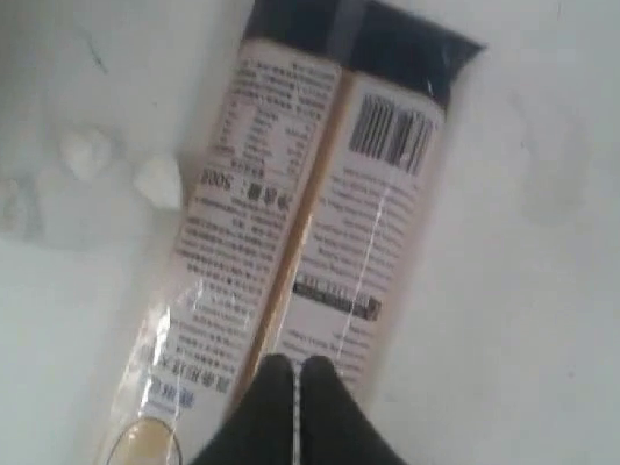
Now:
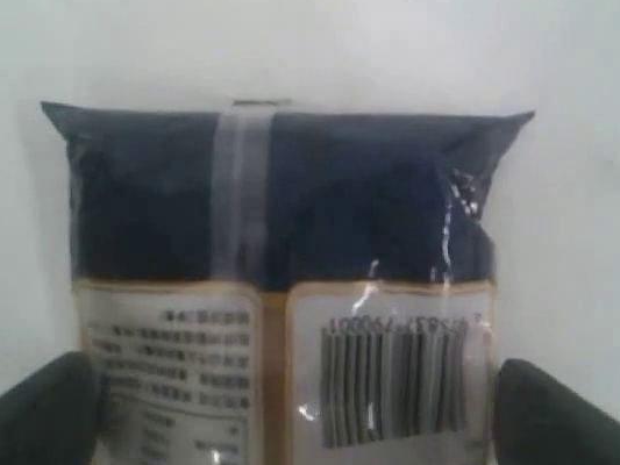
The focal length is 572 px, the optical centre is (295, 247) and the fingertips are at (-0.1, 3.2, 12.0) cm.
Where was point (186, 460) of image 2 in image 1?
[278, 137]
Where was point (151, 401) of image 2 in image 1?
[266, 105]
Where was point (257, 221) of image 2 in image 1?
[353, 35]
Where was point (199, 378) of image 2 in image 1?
[298, 99]
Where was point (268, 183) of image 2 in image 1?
[363, 20]
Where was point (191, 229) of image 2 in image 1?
[319, 28]
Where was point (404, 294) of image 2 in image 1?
[409, 95]
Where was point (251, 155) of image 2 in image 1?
[358, 6]
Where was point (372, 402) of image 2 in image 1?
[379, 139]
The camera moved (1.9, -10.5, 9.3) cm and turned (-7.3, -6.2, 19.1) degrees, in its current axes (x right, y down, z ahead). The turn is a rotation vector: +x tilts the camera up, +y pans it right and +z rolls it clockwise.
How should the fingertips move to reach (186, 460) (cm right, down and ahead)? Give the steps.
Match in image 1: (278, 137)
Lens distortion: small
Without the rotation = (278, 137) rotated by (7.3, 6.2, -19.1) degrees = (291, 62)
Parallax in y = 62 − 460 = -398 px
Pixels from centre = 62 − 247 = -185 px
Depth = (focal length × move down − pixels from centre × move ahead) ÷ parallax = (572 × (-10.5) − (-185) × 9.3) ÷ (-398) = (-6006 − (-1720.5)) ÷ (-398) = -4285.5 ÷ (-398) = 10.8 cm
Right of the camera = (x − centre x) × depth ÷ focal length = (186 − 295) × 10.8 ÷ 572 = -2.1 cm
Down from the camera = (y − centre y) × depth ÷ focal length = (460 − 247) × 10.8 ÷ 572 = 4.0 cm
From the fingertips = (right, down, depth) − fingertips = (-2.1, 4.0, 10.8) − (-0.1, 3.2, 12.0) = (-2.0, 0.8, -1.2) cm
Between the fingers? yes
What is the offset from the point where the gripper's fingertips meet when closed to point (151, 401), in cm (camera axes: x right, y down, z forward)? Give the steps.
Match in image 1: (266, 105)
Lens distortion: small
Without the rotation = (266, 105) rotated by (7.3, 6.2, -19.1) degrees = (268, 35)
Parallax in y = 35 − 401 = -366 px
Pixels from centre = 35 − 247 = -212 px
Depth = (focal length × move down − pixels from centre × move ahead) ÷ parallax = (572 × (-10.5) − (-212) × 9.3) ÷ (-366) = (-6006 − (-1971.6)) ÷ (-366) = -4034.4 ÷ (-366) = 11.0 cm
Right of the camera = (x − centre x) × depth ÷ focal length = (151 − 295) × 11.0 ÷ 572 = -2.8 cm
Down from the camera = (y − centre y) × depth ÷ focal length = (401 − 247) × 11.0 ÷ 572 = 3.0 cm
From the fingertips = (right, down, depth) − fingertips = (-2.8, 3.0, 11.0) − (-0.1, 3.2, 12.0) = (-2.7, -0.2, -1.0) cm
Between the fingers? maybe
